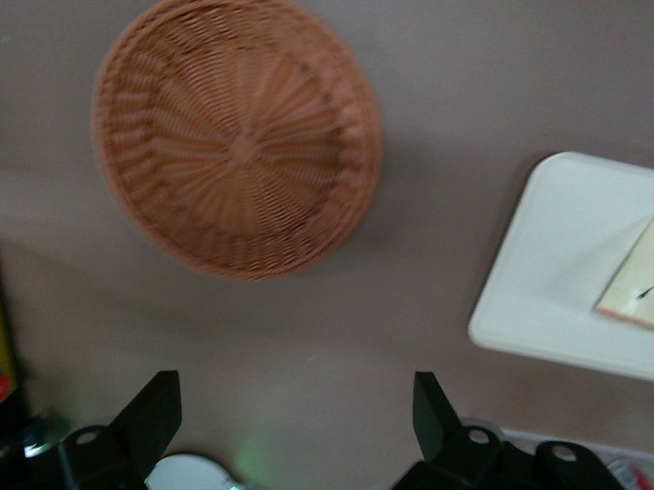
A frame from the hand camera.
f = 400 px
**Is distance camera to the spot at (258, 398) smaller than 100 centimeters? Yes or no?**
Yes.

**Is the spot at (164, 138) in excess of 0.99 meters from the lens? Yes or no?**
No.

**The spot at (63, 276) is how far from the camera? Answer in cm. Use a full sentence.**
The distance from the camera to the spot at (63, 276) is 54.5 centimeters.

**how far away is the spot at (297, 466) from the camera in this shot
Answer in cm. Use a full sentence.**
The range from the camera to the spot at (297, 466) is 67.2 centimeters.

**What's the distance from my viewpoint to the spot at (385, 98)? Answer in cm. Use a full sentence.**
Along the camera's viewing axis, the spot at (385, 98) is 42.4 centimeters out.

